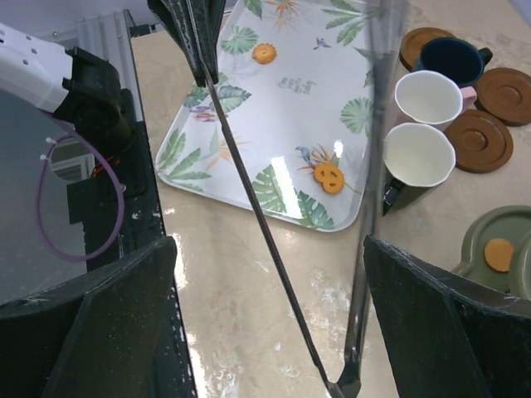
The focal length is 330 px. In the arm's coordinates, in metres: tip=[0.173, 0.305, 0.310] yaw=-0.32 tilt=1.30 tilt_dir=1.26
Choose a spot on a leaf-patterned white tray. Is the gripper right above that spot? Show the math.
Leaf-patterned white tray: pixel (297, 109)
Where the gripper would land: (276, 313)
Gap right in the image ≈ 0.034 m
Gap up in the image ≈ 0.307 m
Image right, in the arm's axes = (cos(yaw), sin(yaw)) = (cos(-0.32), sin(-0.32)) = (0.949, -0.315)
Image up, in the arm's axes = (-sin(yaw), cos(yaw)) = (0.315, 0.949)
Move = gap right * image right + gap up * image up = 0.034 * (0.949, -0.315) + 0.307 * (0.315, 0.949) = (0.129, 0.281) m
New position = tip + move = (0.173, 0.305) + (0.129, 0.281) = (0.302, 0.586) m
Distance to move = sqrt(0.129^2 + 0.281^2) = 0.309 m
Lined up (within 0.02 m)? 0.309 >= 0.02, so no
